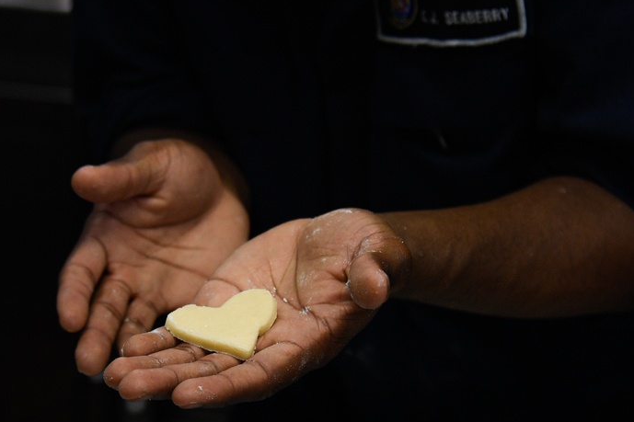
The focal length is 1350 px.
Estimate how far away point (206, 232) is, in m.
0.97
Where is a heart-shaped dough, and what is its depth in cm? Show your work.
Location: (225, 323)
Edge pixels: (168, 331), (275, 314)
Span in pixels = √((275 − 168)² + (331 − 314)²) = 108 px
Physical span ≈ 6.6 cm
Distance = focal length × physical span / span in pixels = 1350 × 6.6 / 108 = 82.5 cm
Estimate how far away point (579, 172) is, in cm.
90.9
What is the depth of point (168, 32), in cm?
104.0
